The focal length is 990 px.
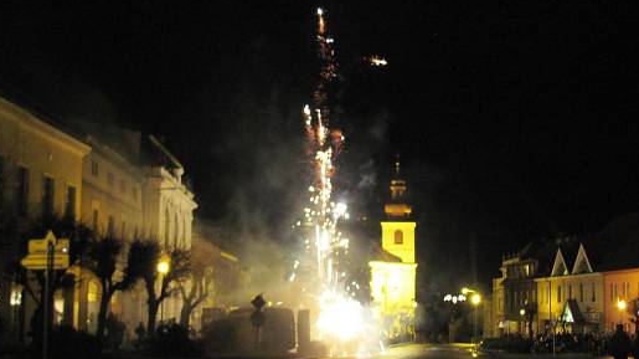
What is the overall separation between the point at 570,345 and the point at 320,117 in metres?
26.0

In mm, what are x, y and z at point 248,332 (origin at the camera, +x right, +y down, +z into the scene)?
(-3585, 7735, 49974)

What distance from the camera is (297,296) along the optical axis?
248 ft

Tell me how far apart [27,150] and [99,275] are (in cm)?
549

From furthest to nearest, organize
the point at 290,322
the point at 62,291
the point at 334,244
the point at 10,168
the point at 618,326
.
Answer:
the point at 334,244
the point at 290,322
the point at 62,291
the point at 10,168
the point at 618,326

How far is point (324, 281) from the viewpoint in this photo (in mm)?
67563

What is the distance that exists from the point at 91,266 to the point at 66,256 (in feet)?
39.9

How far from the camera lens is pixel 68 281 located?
3402 centimetres

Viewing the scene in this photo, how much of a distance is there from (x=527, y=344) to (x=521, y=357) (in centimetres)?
700

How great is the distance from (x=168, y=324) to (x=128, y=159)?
14.8 meters

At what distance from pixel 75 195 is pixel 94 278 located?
4738 millimetres

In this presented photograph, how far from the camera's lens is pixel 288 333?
50960 millimetres

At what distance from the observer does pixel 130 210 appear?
52708 millimetres

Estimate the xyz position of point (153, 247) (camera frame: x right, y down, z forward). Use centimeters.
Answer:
(-706, 290, 4183)

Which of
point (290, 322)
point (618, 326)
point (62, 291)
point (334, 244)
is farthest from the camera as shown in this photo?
point (334, 244)

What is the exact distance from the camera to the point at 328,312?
67.7 m

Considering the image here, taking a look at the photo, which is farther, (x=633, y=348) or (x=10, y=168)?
(x=10, y=168)

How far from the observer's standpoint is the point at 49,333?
99.4 ft

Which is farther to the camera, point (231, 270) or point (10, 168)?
point (231, 270)

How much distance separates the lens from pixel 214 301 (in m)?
72.1

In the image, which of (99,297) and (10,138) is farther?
(99,297)

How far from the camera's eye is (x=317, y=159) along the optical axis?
52.3 m

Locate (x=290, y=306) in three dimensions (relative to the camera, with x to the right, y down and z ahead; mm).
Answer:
(-2149, 9529, 74340)
